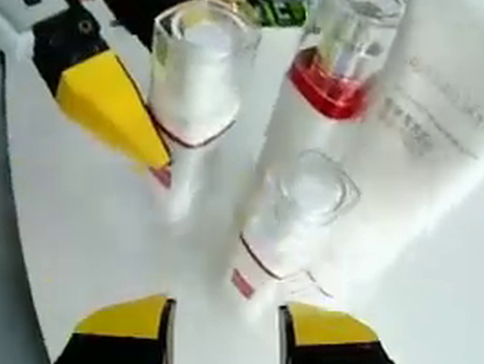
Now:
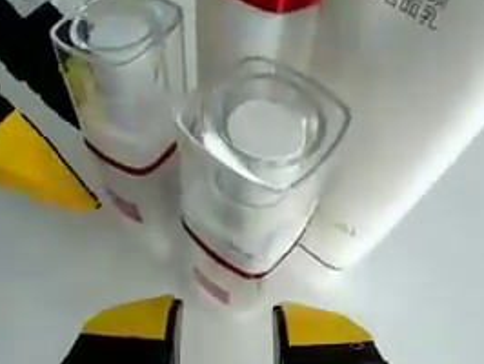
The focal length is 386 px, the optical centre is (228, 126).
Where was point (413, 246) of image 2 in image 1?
[394, 304]
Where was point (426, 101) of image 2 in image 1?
[408, 198]
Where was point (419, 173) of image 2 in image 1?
[398, 242]
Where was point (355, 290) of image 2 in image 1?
hidden
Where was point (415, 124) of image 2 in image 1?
[399, 210]
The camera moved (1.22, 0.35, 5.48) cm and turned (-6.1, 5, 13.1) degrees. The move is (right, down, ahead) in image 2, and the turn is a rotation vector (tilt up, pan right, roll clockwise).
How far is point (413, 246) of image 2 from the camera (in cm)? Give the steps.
Match in image 1: (394, 304)
Lens distortion: too large to triangulate
Depth by eye ≈ 17.8 cm
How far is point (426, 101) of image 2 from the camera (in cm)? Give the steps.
Match in image 1: (408, 198)
Lens distortion: too large to triangulate
Depth by eye ≈ 7.6 cm
